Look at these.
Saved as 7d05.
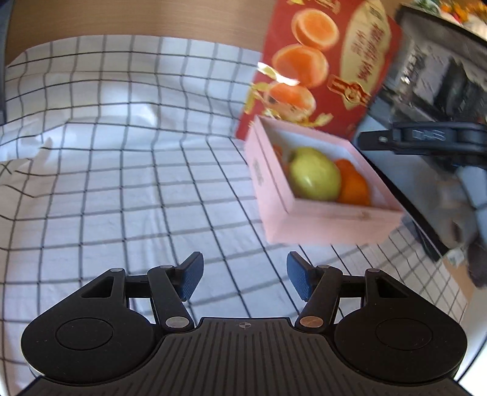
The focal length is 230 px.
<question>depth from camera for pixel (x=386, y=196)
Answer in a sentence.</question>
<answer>The depth is 30.8 cm.</answer>
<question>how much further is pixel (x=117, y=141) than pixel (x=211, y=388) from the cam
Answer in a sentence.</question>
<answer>Pixel (x=117, y=141) is 24.2 cm farther back.</answer>
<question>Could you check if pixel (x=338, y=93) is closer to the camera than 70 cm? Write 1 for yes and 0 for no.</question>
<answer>1</answer>
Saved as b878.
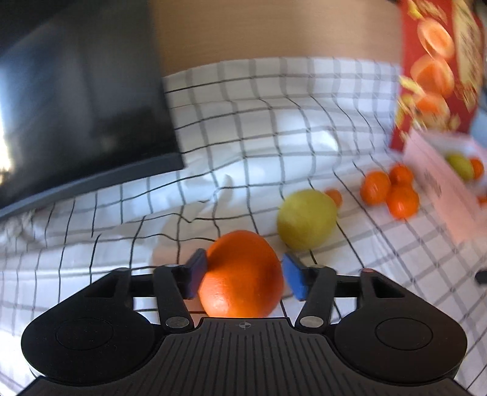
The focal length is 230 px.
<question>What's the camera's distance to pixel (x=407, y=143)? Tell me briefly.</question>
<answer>Approximately 31.6 cm.</answer>
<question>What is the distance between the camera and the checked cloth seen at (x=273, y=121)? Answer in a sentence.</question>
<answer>The camera is 29.9 cm from the checked cloth seen at (x=273, y=121).</answer>
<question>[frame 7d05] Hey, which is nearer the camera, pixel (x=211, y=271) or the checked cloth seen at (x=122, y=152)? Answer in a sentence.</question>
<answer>That's pixel (x=211, y=271).</answer>
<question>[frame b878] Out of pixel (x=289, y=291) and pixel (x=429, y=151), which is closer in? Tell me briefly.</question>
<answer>Pixel (x=289, y=291), I think.</answer>
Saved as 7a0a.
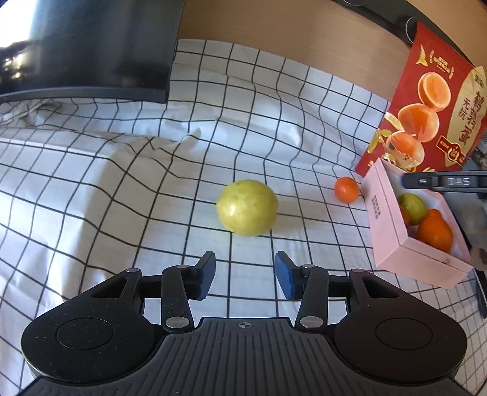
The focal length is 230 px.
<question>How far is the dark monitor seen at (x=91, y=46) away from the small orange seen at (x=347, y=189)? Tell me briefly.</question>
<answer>Roughly 43.3 cm.</answer>
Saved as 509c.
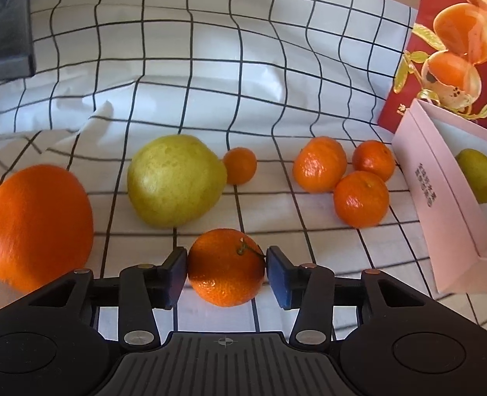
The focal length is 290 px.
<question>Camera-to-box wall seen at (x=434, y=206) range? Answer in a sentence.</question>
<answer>Its depth is about 22.1 cm.</answer>
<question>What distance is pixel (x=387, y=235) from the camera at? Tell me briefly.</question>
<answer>About 22.7 cm from the camera.</answer>
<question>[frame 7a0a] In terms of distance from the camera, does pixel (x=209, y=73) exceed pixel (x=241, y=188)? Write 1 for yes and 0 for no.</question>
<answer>1</answer>
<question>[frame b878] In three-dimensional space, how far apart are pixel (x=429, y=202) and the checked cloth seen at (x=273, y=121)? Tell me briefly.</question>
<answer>Close to 26.8 cm.</answer>
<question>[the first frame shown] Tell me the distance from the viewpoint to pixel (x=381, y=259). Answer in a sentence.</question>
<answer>The depth is 28.6 cm.</answer>
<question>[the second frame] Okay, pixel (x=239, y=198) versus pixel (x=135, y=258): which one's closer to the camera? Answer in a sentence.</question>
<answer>It's pixel (x=135, y=258).</answer>
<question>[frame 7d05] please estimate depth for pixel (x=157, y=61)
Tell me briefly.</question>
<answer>Approximately 30.7 cm.</answer>
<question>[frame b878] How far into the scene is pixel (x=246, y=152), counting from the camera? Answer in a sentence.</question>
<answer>Its depth is about 30.5 cm.</answer>
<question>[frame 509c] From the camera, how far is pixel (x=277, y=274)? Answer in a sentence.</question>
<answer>That's 11.8 cm.</answer>
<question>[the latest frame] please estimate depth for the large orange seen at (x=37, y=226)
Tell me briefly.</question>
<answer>12.0 cm.</answer>
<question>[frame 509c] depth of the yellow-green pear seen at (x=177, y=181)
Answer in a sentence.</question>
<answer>The yellow-green pear seen at (x=177, y=181) sits about 16.8 cm away.</answer>
